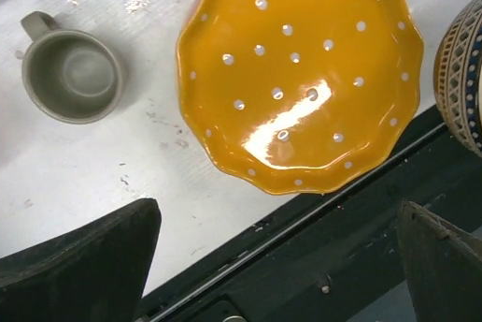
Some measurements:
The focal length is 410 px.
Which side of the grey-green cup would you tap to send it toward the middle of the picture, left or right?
left

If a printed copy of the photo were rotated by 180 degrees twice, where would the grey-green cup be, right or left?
left

